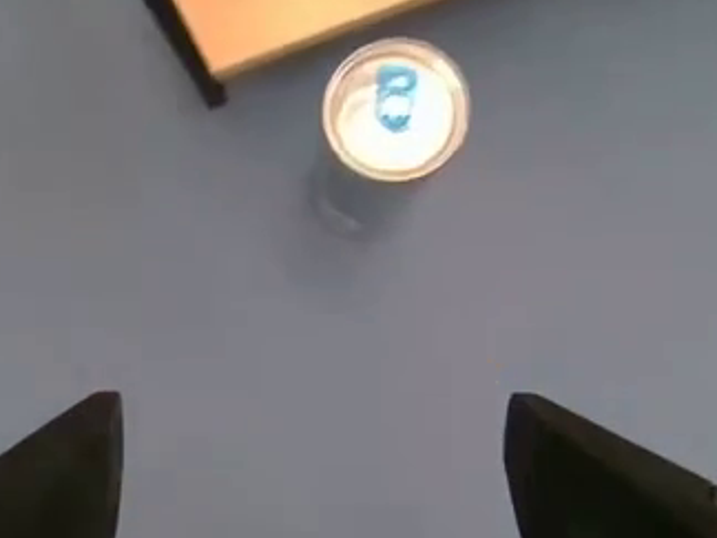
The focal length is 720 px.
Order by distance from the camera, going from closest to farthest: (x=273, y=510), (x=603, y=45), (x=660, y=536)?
1. (x=660, y=536)
2. (x=273, y=510)
3. (x=603, y=45)

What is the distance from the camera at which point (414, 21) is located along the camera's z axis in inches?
16.18

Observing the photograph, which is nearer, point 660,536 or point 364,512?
point 660,536

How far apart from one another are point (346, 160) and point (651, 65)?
0.800ft

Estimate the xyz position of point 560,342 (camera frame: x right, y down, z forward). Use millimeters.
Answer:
(106, 40, 402)

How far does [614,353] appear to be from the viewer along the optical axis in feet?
1.326

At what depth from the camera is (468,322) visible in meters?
0.398

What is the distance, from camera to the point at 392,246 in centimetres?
39.8

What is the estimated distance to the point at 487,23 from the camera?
41.5 cm

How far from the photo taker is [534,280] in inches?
15.91

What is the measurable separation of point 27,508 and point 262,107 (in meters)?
0.354

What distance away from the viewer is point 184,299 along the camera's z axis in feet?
1.261

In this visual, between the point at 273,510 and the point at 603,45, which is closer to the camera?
the point at 273,510

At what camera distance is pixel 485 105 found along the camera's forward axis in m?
0.410

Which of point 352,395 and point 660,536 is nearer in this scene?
point 660,536

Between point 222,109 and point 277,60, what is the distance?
41 millimetres

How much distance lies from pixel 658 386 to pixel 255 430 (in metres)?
0.217

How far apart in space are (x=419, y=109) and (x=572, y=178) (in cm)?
18.3

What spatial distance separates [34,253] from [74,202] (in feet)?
0.119

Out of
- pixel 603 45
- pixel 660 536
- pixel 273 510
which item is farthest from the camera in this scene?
pixel 603 45

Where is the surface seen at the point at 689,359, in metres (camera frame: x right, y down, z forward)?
(0.173, 0.049, 0.408)

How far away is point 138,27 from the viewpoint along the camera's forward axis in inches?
15.55

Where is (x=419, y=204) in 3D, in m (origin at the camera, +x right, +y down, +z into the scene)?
(0.031, -0.035, 0.402)
